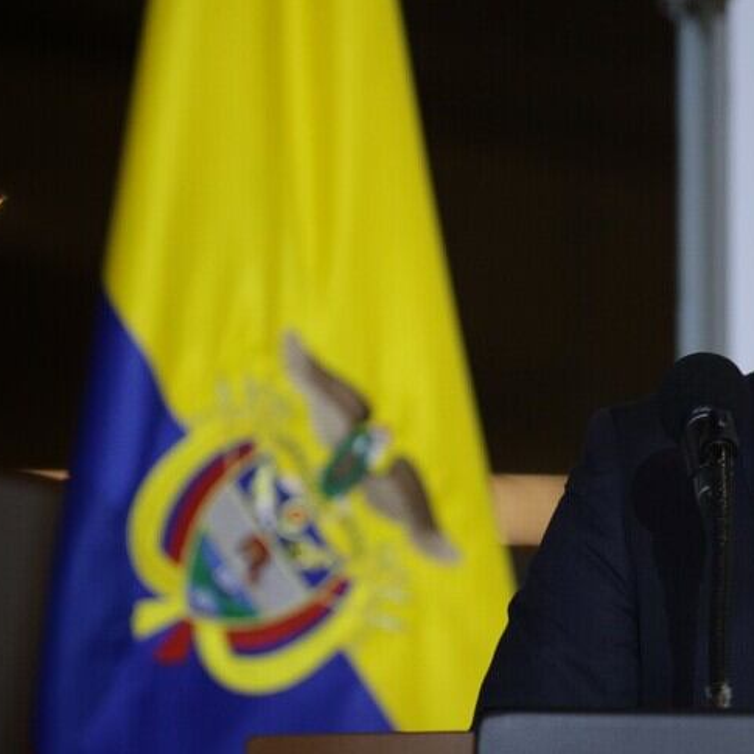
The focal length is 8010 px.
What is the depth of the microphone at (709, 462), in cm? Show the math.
Edge pixels: (705, 352), (705, 704)
Actual size parallel to the image plane ≈ 20.2 cm
Apparent size = 704 − 352 = 352 px
Depth = focal length × actual size ÷ apparent size = 8010 × 20.2 ÷ 352 = 459.7 cm
